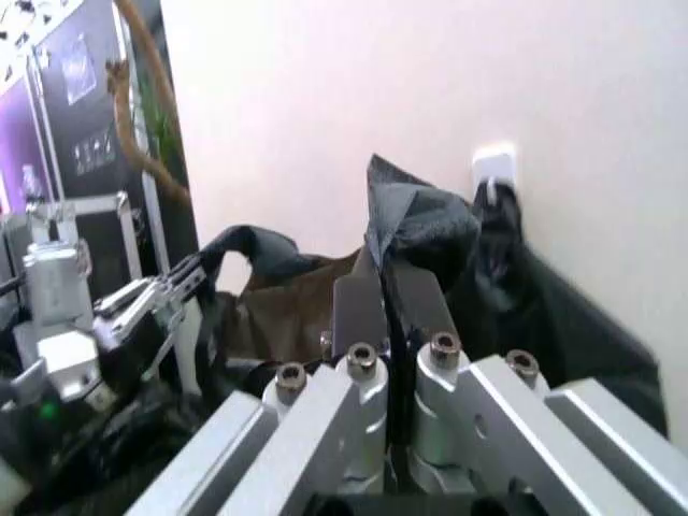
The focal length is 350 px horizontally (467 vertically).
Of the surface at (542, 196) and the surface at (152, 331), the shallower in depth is the surface at (152, 331).
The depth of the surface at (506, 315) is 43 centimeters.
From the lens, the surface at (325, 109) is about 56 centimeters away.
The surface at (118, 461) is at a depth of 68 centimeters.
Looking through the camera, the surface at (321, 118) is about 56 centimeters away.
